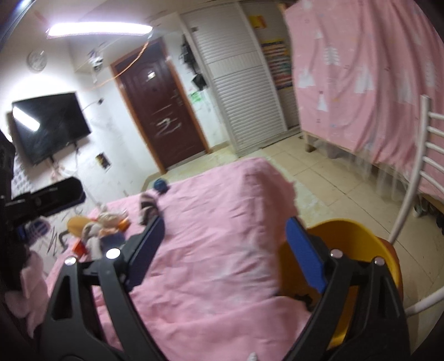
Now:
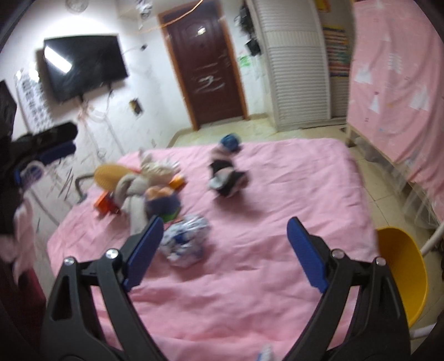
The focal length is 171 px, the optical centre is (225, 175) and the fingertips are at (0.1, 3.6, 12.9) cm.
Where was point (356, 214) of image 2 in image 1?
[238, 223]
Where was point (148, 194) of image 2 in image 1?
[100, 234]
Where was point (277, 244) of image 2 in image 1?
[173, 255]
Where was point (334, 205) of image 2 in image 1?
[222, 219]
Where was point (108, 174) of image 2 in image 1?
[76, 224]
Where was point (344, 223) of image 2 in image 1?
[223, 233]
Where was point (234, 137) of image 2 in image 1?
[162, 180]
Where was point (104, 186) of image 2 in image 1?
[76, 234]
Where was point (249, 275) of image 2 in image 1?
[157, 279]
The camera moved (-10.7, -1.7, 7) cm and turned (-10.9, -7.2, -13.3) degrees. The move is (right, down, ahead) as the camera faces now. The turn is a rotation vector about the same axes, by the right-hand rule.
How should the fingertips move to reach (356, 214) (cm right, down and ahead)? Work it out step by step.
In image 1: (238, 223)
Lens distortion: too large to triangulate
Depth ~ 13.9 cm
Right of the camera ~ 13.9 cm
Down from the camera ~ 4.2 cm
Offset = (right, down, depth) - fingertips = (13.9, 4.2, 13.9) - (0.1, 3.6, 12.9) = (13.8, 0.6, 1.0) cm
Between the fingers? no
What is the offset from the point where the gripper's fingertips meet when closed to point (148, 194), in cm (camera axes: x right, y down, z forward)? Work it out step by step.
In image 1: (100, 234)
Lens distortion: too large to triangulate
Depth ~ 19.7 cm
Right of the camera ~ -9.5 cm
Down from the camera ~ 2.5 cm
Offset = (right, down, depth) - fingertips = (-9.5, 2.5, 19.7) - (0.1, 3.6, 12.9) = (-9.6, -1.1, 6.8) cm
Between the fingers? no
